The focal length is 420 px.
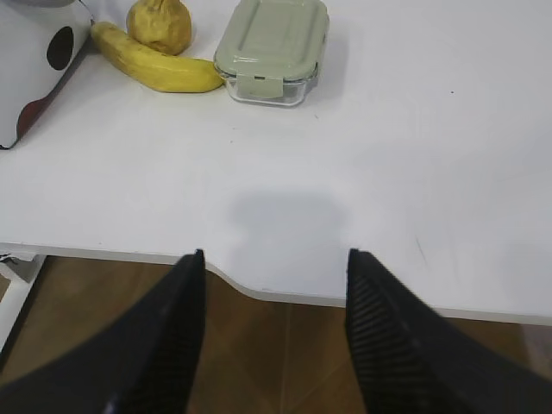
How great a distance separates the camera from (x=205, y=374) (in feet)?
3.443

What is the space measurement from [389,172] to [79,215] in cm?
28.7

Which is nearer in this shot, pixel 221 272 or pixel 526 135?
pixel 221 272

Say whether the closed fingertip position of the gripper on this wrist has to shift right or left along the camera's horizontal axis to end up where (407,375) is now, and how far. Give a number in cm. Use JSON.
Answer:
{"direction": "right", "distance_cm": 2.4}

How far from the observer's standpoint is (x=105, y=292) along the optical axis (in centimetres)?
119.1

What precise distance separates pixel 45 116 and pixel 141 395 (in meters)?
0.470

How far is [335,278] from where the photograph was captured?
33.9cm

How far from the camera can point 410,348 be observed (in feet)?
0.243

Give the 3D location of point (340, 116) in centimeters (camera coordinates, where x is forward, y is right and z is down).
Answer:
(45.1, 6.6, -7.9)

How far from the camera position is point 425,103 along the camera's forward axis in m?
0.461

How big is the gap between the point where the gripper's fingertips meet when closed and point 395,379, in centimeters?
4.8

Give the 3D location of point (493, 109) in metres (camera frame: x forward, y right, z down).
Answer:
(0.452, 0.229, -0.087)

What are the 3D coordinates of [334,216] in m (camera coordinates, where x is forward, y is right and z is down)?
(0.374, 0.050, 0.023)

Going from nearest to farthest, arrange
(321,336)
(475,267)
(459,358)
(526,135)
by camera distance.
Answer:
(459,358)
(475,267)
(526,135)
(321,336)

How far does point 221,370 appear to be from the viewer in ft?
3.457

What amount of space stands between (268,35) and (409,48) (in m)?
0.191

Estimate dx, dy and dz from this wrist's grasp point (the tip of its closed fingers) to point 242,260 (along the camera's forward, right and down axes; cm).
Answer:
(23.0, -2.8, 3.2)

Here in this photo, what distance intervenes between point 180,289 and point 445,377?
0.182 feet

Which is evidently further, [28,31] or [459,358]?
[28,31]

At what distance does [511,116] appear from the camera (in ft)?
1.460

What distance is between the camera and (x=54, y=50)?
0.447 meters

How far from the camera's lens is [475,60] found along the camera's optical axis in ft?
1.649

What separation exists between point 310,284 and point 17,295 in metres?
1.138

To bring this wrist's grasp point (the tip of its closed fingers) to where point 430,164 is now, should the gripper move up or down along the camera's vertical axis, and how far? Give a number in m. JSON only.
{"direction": "up", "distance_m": 0.051}

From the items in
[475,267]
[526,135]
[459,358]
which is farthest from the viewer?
[526,135]

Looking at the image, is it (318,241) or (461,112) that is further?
(461,112)

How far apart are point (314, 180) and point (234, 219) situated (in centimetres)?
8.5
